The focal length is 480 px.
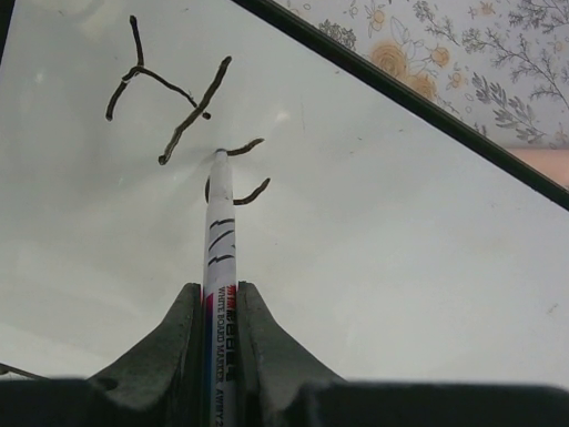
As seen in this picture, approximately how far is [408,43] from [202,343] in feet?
1.380

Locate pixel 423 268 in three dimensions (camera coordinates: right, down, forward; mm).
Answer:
(63, 26, 230)

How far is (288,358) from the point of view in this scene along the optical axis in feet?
0.275

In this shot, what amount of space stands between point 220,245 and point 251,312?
0.094ft

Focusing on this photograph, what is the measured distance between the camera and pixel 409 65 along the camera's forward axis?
0.456 metres

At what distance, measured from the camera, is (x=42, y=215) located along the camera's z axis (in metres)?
0.208

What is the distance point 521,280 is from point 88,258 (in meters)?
0.206

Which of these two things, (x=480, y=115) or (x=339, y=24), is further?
(x=480, y=115)

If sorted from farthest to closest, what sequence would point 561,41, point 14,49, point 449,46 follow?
point 561,41 → point 449,46 → point 14,49

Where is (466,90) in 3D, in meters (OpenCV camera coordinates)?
(0.169, -0.116, 0.483)

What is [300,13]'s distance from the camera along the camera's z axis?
0.410 meters

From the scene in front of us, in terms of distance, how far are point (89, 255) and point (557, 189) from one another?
205 mm

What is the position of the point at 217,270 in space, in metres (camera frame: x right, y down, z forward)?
(-0.018, 0.015, 0.126)

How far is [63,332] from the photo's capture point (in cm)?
27.6

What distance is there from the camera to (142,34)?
153mm

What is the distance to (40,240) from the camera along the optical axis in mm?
220

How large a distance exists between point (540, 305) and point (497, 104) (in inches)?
12.00

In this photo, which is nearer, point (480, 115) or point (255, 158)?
point (255, 158)

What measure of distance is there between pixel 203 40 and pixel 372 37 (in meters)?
0.317

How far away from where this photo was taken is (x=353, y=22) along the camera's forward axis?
430 mm

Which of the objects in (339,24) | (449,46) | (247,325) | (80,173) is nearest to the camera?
(247,325)

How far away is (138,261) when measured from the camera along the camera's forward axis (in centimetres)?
22.9

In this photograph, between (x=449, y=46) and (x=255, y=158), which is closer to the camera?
(x=255, y=158)
